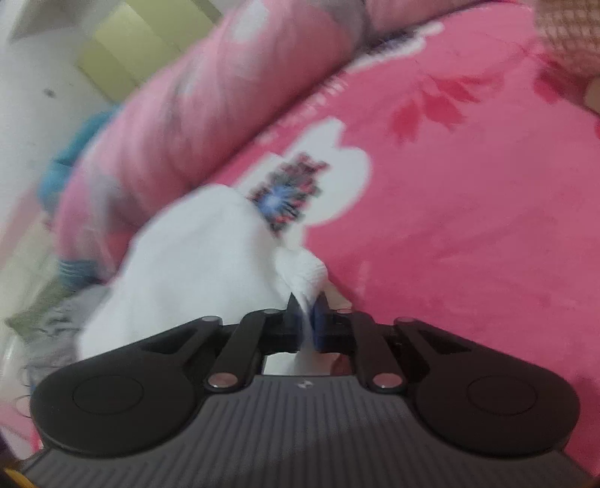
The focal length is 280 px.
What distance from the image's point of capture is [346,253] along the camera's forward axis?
0.663 feet

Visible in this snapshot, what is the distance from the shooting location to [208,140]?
46.8 cm

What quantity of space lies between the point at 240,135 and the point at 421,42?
373mm

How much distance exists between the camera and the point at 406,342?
0.245 feet

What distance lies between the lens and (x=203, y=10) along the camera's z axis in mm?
1400

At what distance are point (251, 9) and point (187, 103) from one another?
220 mm

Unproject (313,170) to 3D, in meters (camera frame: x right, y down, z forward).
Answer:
(0.012, -0.070, 0.307)

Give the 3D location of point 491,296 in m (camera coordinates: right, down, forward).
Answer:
(0.096, 0.032, 0.116)

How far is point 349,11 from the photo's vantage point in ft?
1.319

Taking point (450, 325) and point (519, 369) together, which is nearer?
point (519, 369)

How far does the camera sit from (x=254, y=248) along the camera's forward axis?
18.8cm

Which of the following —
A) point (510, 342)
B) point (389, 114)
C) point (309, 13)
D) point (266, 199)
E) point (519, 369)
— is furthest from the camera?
point (309, 13)

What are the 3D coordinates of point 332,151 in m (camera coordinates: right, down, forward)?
(0.033, -0.092, 0.307)

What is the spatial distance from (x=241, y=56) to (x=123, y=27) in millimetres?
1942

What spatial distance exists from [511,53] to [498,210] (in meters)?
0.253

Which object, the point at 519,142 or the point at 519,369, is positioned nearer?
the point at 519,369

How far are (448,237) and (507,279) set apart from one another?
48mm

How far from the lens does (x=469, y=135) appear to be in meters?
0.195

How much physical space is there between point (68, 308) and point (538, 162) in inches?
33.29

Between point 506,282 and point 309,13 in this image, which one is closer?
point 506,282

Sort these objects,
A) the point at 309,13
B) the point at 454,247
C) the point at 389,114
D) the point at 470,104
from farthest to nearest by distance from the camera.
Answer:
the point at 309,13, the point at 389,114, the point at 470,104, the point at 454,247

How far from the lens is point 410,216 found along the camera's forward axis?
186 millimetres

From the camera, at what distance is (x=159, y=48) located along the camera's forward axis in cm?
151.1
